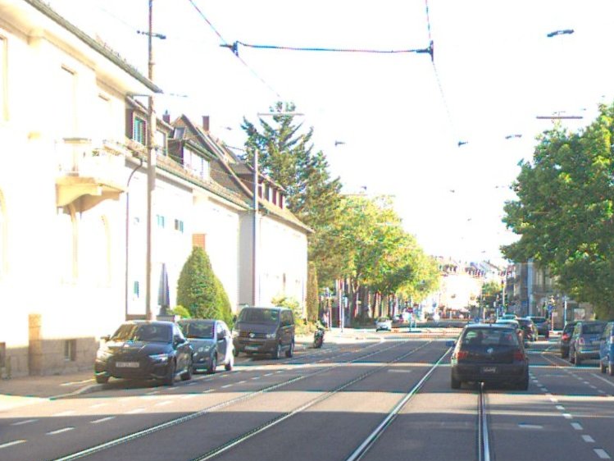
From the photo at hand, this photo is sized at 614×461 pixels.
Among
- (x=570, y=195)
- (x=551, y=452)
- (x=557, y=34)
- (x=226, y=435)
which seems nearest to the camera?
(x=551, y=452)

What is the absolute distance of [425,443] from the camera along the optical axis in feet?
53.7

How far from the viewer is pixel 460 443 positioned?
1649cm

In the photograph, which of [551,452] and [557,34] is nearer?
[551,452]

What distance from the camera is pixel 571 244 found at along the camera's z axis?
6228 centimetres

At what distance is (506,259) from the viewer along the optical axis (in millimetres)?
66974

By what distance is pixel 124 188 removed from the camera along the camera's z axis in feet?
142

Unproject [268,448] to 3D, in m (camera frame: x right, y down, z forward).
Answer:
(-0.46, 2.46, 15.81)

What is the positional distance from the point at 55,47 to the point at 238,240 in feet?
126

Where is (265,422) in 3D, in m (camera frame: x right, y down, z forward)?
(-0.62, 2.75, 20.21)

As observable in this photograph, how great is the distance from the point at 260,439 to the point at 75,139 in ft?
71.2

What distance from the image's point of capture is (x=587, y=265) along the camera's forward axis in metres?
62.3

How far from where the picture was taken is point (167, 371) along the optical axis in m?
31.8

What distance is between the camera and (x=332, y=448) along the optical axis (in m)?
15.9

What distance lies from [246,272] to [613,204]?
2599 centimetres

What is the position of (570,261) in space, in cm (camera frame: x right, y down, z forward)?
(1272, 137, 6316)

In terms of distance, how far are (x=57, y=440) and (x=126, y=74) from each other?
24067 millimetres

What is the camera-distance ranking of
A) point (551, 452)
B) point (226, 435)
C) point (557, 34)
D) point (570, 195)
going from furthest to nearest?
1. point (570, 195)
2. point (557, 34)
3. point (226, 435)
4. point (551, 452)

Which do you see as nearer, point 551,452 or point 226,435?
point 551,452

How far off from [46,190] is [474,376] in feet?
41.3

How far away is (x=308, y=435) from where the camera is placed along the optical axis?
1765cm

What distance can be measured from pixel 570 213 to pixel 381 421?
43.3 m

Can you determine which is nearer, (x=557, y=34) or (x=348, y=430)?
(x=348, y=430)
